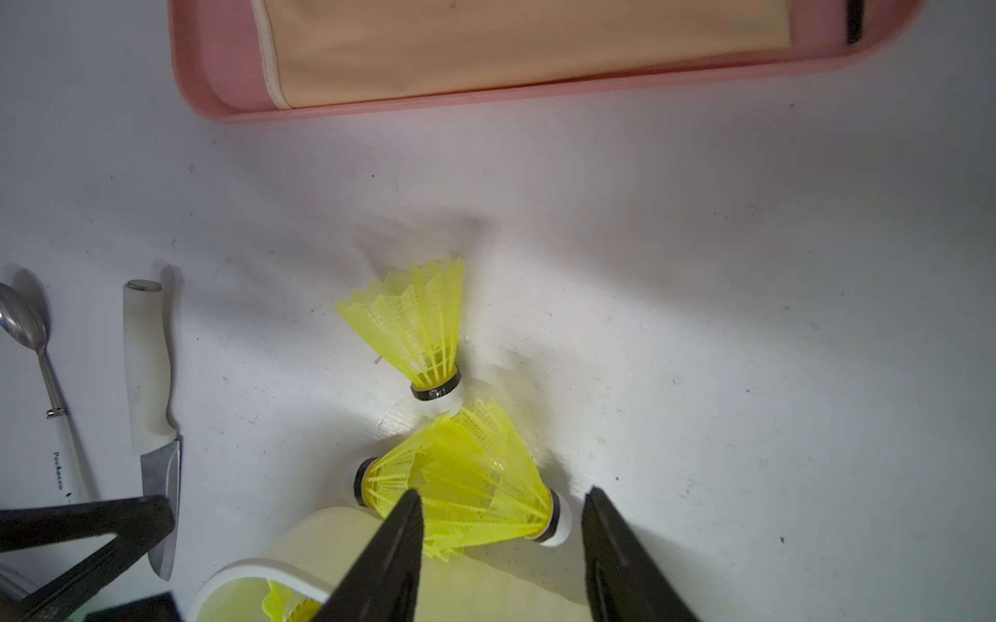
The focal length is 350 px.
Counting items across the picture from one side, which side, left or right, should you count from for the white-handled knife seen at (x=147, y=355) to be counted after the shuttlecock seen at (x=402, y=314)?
right
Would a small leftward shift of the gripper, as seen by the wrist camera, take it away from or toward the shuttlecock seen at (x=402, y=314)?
toward
